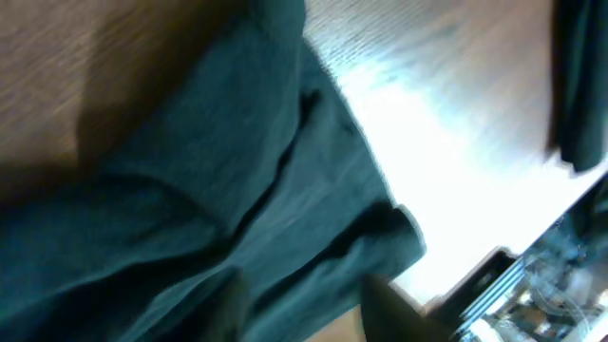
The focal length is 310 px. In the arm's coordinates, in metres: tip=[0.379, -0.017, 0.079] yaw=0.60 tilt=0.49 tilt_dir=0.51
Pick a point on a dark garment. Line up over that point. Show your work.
Dark garment: pixel (214, 243)
Spot straight below the gripper: (236, 187)
Error right in the picture ≈ -0.014 m
Error up in the picture ≈ -0.029 m
Picture right, in the arm's axes = (cos(yaw), sin(yaw)) = (cos(0.60), sin(0.60)) = (0.825, 0.565)
Picture up, in the arm's axes = (-sin(yaw), cos(yaw)) = (-0.565, 0.825)
Move = error right × picture right + error up × picture up = -0.014 × (0.825, 0.565) + (-0.029) × (-0.565, 0.825) = (0.005, -0.032) m
Target = tip + move = (0.379, -0.017) + (0.005, -0.032) = (0.384, -0.049) m
Length of the move = √(0.005² + (-0.032)²) = 0.032 m
Lined up to begin with (within 0.02 m)? 0.032 ≥ 0.02, so no
